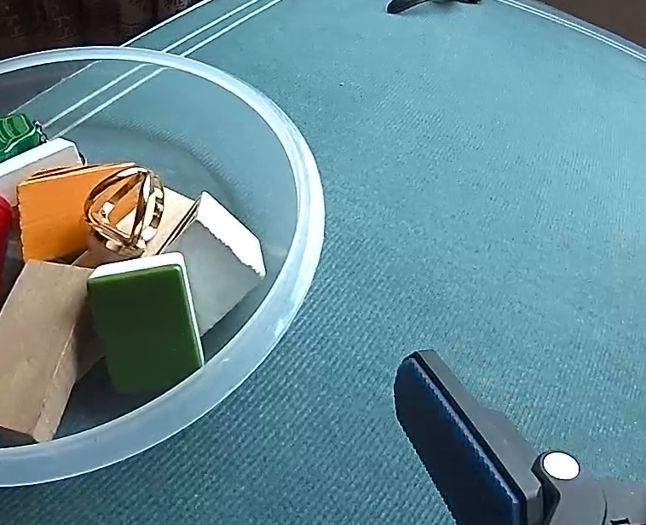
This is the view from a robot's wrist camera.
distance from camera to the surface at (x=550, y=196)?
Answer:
~26.0 centimetres.
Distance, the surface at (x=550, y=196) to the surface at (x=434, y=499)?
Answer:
~17.1 centimetres.
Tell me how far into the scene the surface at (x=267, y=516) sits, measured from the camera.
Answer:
~14.6 centimetres.
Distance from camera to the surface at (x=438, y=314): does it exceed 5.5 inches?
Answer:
Yes.
